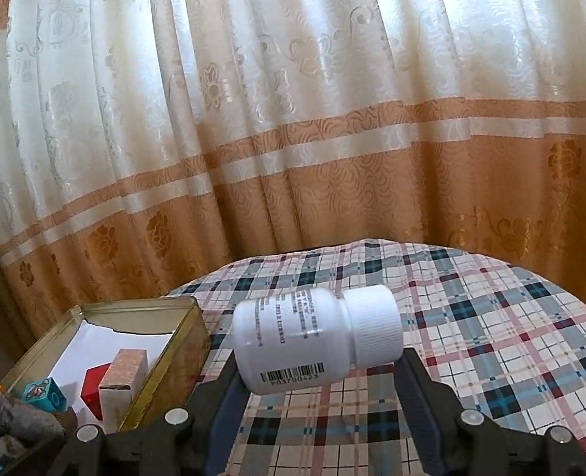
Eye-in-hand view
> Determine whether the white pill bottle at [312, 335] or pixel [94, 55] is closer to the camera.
The white pill bottle at [312, 335]
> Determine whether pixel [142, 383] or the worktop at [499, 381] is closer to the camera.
The worktop at [499, 381]
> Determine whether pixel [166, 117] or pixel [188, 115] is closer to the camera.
Pixel [188, 115]
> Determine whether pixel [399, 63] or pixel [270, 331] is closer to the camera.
Pixel [270, 331]
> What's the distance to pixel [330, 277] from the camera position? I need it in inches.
14.7in
